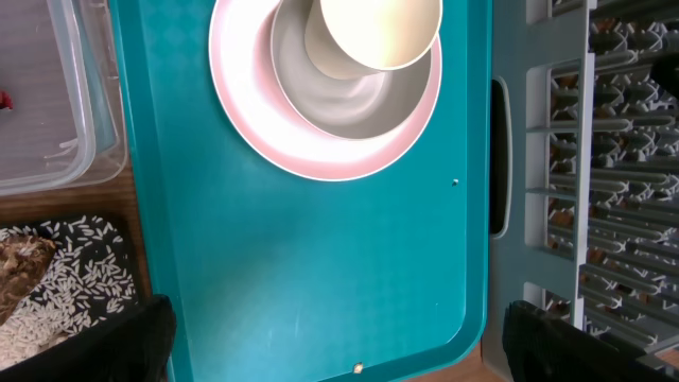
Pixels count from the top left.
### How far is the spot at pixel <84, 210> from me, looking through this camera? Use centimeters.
24 centimeters.

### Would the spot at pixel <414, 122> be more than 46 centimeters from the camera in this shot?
No.

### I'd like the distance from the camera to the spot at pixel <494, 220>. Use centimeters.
34 centimeters.

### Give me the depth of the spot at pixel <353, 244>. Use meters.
0.31 meters.

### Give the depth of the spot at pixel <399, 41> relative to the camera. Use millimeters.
202 millimeters.

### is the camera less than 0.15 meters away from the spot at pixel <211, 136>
No.

